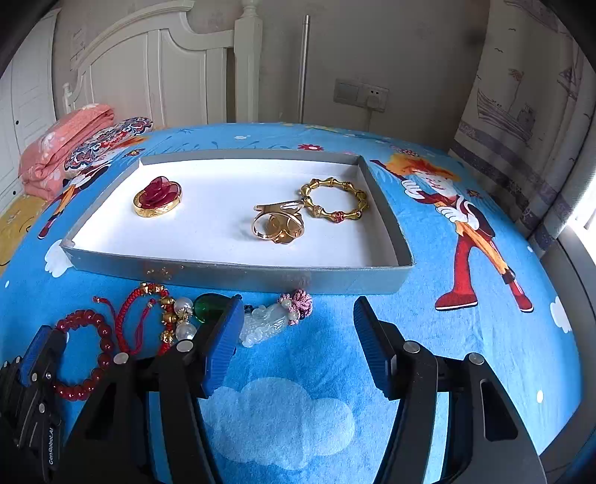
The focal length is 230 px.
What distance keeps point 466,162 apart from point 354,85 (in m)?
0.43

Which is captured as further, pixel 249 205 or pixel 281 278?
pixel 249 205

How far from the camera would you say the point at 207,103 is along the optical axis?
690 mm

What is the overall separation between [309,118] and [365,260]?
0.70m

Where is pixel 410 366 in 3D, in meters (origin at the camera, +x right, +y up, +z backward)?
(0.036, -0.039, -0.061)

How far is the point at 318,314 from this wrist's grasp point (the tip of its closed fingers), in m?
0.02

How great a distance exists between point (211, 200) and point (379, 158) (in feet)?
0.89

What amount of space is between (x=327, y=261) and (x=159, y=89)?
1021 millimetres

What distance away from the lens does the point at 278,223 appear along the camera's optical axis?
0.592 feet

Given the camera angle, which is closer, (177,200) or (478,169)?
(177,200)

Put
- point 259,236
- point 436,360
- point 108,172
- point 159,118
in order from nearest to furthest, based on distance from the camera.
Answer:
point 436,360
point 259,236
point 108,172
point 159,118

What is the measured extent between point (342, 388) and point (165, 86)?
1.07m

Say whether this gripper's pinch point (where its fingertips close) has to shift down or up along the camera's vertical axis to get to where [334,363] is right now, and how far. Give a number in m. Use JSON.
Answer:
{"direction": "down", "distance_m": 0.032}

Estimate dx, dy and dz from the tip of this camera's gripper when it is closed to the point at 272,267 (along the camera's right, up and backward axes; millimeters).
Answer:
(-17, 24, 0)

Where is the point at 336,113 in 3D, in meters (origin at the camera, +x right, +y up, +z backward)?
(0.123, 0.448, -0.679)

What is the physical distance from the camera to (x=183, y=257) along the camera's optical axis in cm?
16.6

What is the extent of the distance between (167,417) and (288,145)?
1.201ft

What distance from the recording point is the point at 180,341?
2.86 inches

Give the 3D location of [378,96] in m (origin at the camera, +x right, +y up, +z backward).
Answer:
(0.256, 0.489, -0.602)

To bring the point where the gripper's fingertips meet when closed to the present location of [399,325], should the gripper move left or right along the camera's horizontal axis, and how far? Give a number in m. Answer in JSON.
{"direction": "right", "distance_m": 0.066}

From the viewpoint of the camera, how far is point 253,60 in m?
0.55

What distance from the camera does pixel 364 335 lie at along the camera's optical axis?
0.09 m

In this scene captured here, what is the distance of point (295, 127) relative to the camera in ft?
1.35

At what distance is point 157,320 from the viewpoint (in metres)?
0.13

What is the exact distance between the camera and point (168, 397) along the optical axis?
4.7 centimetres

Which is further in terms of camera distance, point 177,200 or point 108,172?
point 108,172

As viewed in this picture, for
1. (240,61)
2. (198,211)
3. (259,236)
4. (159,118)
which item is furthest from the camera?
(159,118)
